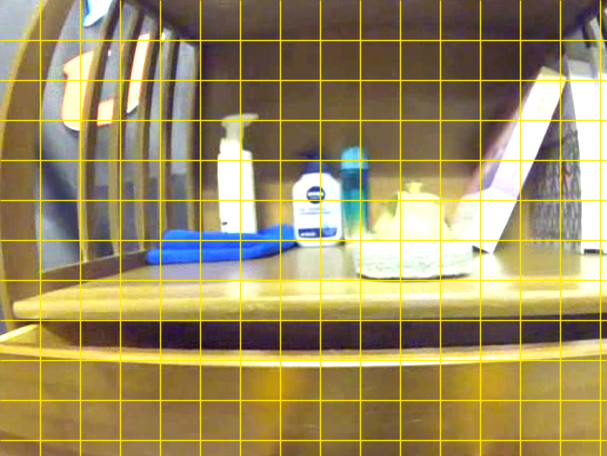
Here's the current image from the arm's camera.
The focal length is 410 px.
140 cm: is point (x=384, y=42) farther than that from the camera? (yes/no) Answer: no
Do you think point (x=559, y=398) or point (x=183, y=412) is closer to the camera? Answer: point (x=559, y=398)
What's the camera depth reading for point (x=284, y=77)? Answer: 59.4 cm
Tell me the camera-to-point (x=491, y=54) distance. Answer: 52.2 cm
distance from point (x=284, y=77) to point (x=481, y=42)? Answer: 30.2 cm
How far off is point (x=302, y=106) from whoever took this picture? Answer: 59.1 cm
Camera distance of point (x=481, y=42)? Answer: 52.4 cm
